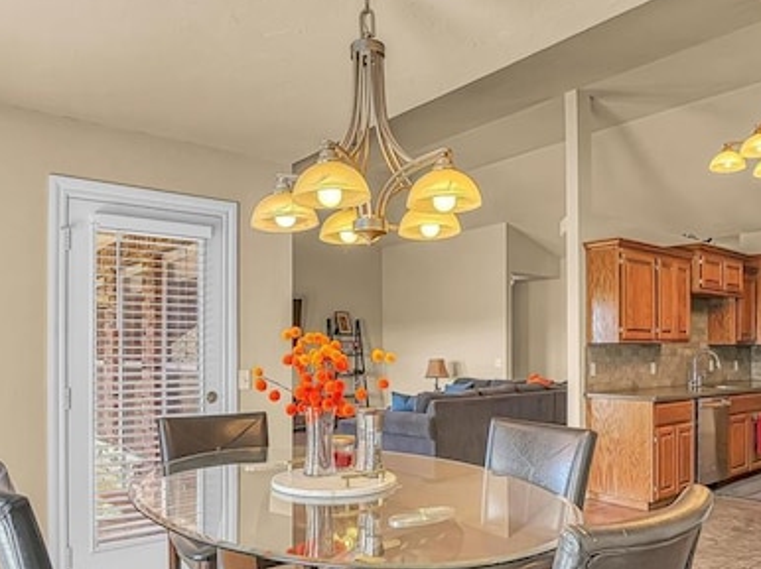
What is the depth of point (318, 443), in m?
2.131
